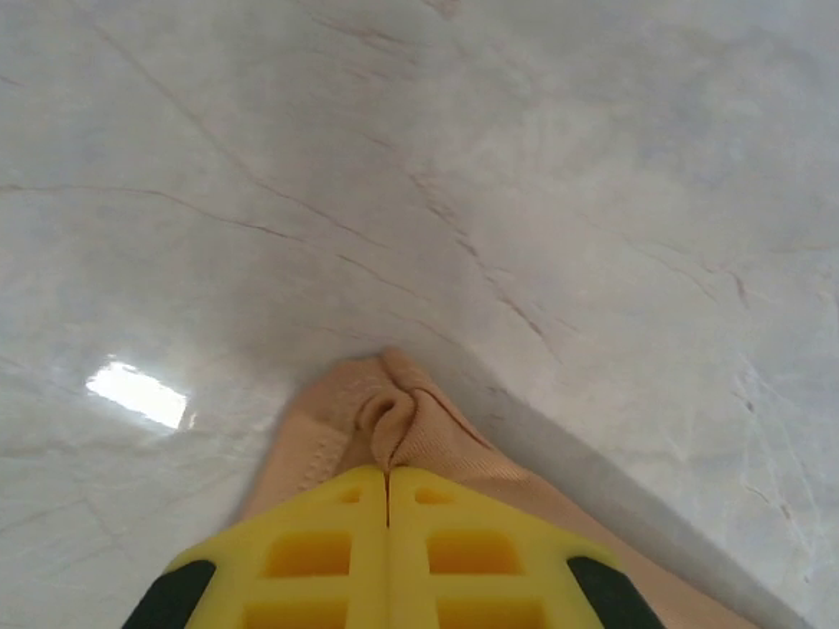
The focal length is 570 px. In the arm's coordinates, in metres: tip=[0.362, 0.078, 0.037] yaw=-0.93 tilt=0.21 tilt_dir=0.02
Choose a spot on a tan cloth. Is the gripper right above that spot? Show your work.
Tan cloth: at (378, 409)
Spot straight below the gripper: (380, 459)
Gap right in the picture ~ 0.000 m
Gap up in the picture ~ 0.007 m
Picture right, in the arm's axes = (cos(yaw), sin(yaw)) = (cos(-0.93), sin(-0.93)) = (0.598, -0.802)
Picture up, in the arm's axes = (-sin(yaw), cos(yaw)) = (0.802, 0.598)
Move = gap right * picture right + gap up * picture up = 0.000 * (0.598, -0.802) + 0.007 * (0.802, 0.598) = (0.006, 0.004) m
Goal = tip + move = (0.362, 0.078) + (0.006, 0.004) = (0.368, 0.082) m
Length of the move = sqrt(0.006**2 + 0.004**2) = 0.007 m
Lined up (within 0.02 m)? 0.007 < 0.02, so yes
